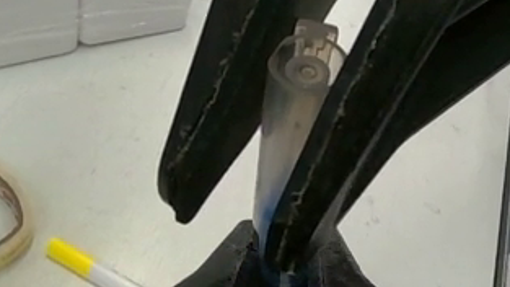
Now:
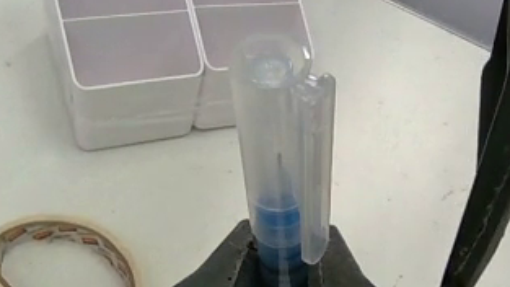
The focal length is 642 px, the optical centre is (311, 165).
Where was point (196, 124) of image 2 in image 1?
[82, 39]
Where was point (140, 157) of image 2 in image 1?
[21, 78]
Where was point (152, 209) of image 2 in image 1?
[38, 132]
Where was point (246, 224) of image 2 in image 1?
on the gripper
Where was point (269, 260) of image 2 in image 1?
on the gripper
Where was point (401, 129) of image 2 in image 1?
hidden
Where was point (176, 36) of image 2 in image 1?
out of view
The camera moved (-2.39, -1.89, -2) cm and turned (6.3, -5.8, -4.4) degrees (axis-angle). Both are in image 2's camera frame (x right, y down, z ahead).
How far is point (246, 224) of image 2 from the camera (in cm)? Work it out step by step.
In image 1: it moves with the camera, so can't triangulate
Depth by eye ≈ 14.1 cm
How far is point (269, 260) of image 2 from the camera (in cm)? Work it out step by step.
In image 1: it moves with the camera, so can't triangulate
Depth by eye ≈ 11.9 cm
